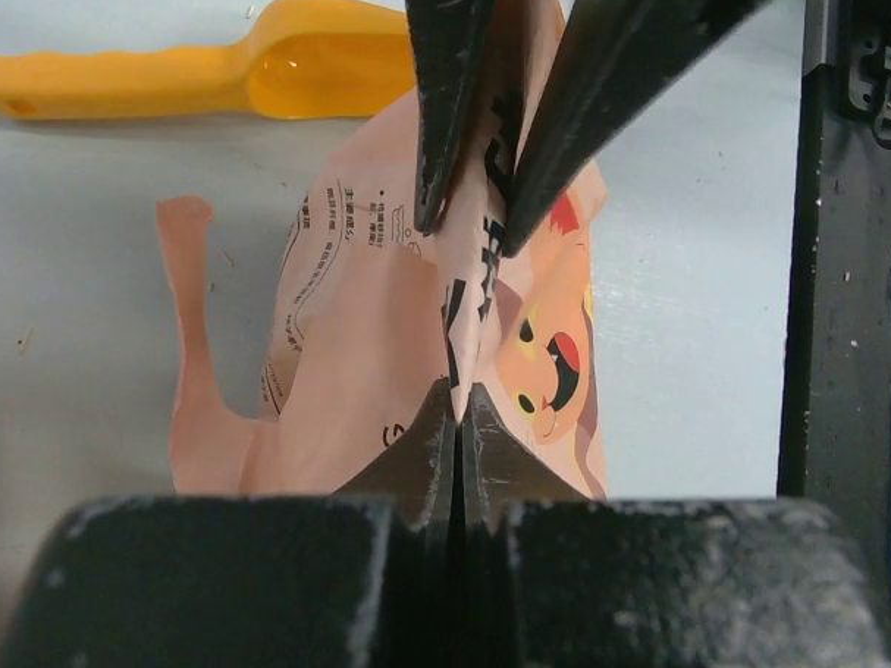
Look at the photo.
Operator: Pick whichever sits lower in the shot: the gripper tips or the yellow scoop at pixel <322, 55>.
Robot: the gripper tips
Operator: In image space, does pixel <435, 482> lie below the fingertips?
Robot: yes
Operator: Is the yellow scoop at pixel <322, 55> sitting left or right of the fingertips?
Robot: left
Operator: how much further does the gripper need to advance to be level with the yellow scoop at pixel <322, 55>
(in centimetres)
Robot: 17.8 cm
